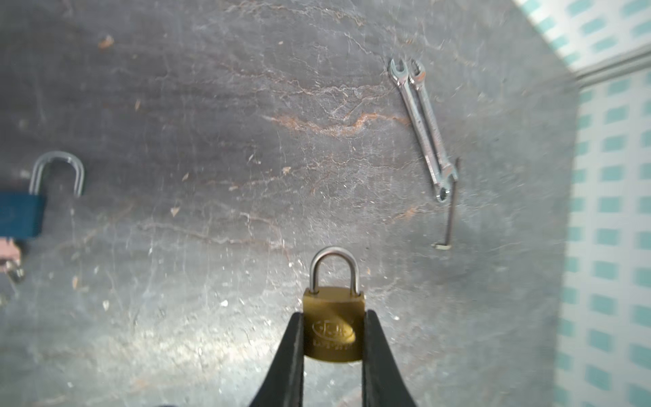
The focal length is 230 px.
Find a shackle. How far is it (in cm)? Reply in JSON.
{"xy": [66, 158], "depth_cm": 14.1}
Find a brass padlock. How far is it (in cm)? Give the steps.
Position in the image: (333, 306)
Edges: (303, 304), (365, 304)
Size in pixels = 365 - 303 = 62 px
Real size ≈ 2.4 cm
Distance = focal length × real size / size in pixels = 230 × 2.4 / 62 = 8.9 cm
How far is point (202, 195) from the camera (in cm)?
17.4
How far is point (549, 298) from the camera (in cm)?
41.6
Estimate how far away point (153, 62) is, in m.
0.16
